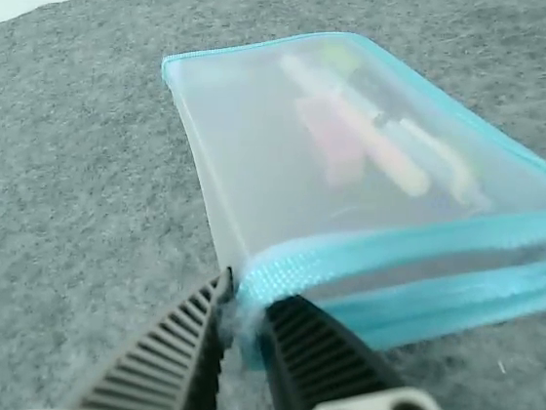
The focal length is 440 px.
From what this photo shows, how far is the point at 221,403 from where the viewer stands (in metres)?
0.173

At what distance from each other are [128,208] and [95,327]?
2.65 inches

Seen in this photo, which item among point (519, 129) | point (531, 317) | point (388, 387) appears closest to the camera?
point (388, 387)

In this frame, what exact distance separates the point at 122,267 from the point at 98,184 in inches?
2.41

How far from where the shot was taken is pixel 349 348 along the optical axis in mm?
91

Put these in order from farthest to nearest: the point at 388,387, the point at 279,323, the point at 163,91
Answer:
the point at 163,91, the point at 279,323, the point at 388,387

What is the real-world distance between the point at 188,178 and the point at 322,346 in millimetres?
174

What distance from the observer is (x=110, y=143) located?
28.0cm

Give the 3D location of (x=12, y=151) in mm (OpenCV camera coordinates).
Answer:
(-170, -35, 290)

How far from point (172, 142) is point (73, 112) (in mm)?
90

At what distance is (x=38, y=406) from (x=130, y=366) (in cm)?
13.3

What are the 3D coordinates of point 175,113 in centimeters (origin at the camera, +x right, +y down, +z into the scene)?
(-6.2, -5.8, 28.4)

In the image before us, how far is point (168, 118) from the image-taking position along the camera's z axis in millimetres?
283

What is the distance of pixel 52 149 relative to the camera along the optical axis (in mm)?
285

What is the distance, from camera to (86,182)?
0.861 ft

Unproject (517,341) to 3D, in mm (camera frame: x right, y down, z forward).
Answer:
(93, 52, 167)

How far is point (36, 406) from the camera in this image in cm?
18.6

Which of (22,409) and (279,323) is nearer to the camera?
(279,323)

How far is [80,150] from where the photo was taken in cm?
28.1

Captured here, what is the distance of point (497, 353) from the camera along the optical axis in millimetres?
166

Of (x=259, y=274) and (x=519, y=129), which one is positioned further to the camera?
(x=519, y=129)

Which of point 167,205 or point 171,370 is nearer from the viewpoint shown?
point 171,370

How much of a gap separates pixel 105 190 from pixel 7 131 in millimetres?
108
